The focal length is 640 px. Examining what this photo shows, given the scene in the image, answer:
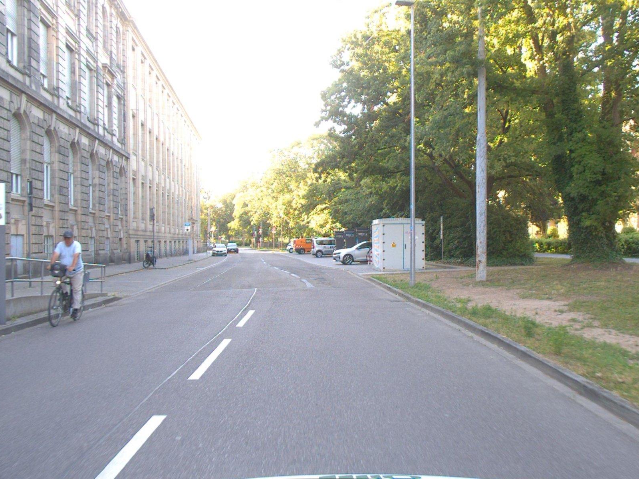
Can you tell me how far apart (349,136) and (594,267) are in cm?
1506

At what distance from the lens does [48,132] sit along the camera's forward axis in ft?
91.8

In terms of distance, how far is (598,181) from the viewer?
22.2 meters

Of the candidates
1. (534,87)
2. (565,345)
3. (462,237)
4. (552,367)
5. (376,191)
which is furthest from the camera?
(376,191)

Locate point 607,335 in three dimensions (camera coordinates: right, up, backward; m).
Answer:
(4.25, -1.35, -9.42)

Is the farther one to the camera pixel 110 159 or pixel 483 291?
pixel 110 159

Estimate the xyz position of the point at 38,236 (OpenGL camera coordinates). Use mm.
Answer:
(-11098, 103, -25745)

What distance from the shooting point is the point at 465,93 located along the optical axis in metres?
24.4

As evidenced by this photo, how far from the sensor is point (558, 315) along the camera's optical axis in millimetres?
11994

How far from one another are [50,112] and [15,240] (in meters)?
6.04

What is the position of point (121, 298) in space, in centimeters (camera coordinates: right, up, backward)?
(-566, -161, -1862)

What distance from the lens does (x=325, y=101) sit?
36706 millimetres

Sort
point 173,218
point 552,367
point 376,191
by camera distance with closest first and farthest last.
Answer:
point 552,367 → point 376,191 → point 173,218

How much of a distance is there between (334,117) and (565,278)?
55.6 feet

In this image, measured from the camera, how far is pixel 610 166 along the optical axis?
809 inches

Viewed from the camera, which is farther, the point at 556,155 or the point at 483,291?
the point at 556,155

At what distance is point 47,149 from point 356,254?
20729mm

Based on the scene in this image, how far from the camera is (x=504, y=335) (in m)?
9.50

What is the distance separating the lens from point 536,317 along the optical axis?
35.8 feet

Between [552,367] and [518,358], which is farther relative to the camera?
[518,358]

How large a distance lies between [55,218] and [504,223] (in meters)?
21.5

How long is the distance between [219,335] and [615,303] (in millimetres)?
8251

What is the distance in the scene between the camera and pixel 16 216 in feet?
79.3
